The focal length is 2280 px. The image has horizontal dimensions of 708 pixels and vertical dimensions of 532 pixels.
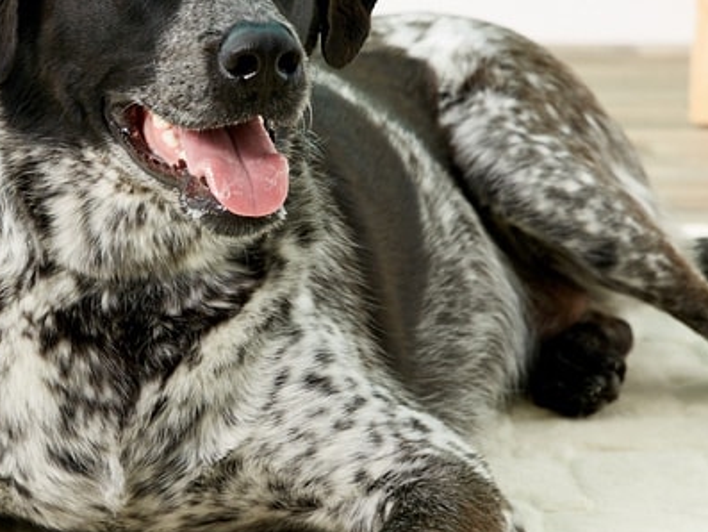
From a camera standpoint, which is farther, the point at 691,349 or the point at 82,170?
the point at 691,349

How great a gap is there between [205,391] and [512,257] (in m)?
0.83

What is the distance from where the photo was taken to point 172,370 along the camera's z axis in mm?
2072

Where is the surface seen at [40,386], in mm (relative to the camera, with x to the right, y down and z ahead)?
(-285, 110, 2064)

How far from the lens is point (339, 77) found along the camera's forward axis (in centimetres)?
271

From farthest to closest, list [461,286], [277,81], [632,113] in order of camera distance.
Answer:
[632,113] → [461,286] → [277,81]

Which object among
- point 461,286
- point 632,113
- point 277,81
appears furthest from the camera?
point 632,113

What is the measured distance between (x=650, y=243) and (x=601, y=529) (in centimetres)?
57

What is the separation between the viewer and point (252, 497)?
211cm

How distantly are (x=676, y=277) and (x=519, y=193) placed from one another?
209 mm

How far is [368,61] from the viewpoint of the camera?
286 centimetres

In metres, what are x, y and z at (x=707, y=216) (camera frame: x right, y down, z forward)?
(0.54, -0.08, 3.58)

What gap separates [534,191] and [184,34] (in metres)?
0.87

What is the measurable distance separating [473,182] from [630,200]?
0.19 meters

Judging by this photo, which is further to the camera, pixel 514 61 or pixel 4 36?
pixel 514 61

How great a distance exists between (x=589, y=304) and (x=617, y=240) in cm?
15

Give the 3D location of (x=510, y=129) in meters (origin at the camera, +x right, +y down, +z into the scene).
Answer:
(0.19, -0.16, 2.78)

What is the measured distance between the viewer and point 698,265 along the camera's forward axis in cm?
303

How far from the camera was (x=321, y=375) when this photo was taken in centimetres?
214

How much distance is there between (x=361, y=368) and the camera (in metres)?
2.19

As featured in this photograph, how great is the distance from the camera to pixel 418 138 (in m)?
2.75

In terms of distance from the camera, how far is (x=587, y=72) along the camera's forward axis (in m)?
4.70

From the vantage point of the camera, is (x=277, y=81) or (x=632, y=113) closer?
(x=277, y=81)
